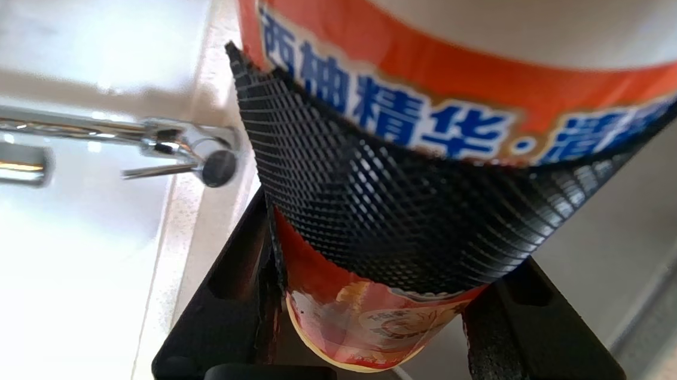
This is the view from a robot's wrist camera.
> Depth to the point at 21,285, please. Round it. Don't use digits.
Forty-three centimetres.
> Depth to the point at 127,174, please. Round it. Don't use digits.
Forty-six centimetres.
> Depth to the point at 45,358, please. Round it. Don't use digits.
Forty-eight centimetres.
> Depth to the point at 74,40, please. Round it. Don't use digits.
Thirty-seven centimetres.
> Depth to the point at 180,36, please. Round it. Don't use digits.
Forty-four centimetres.
> Depth to the point at 53,53, please. Round it. Don't use digits.
Thirty-seven centimetres.
> Camera distance of the point at 524,354? Round it. Don't use digits.
Eight centimetres.
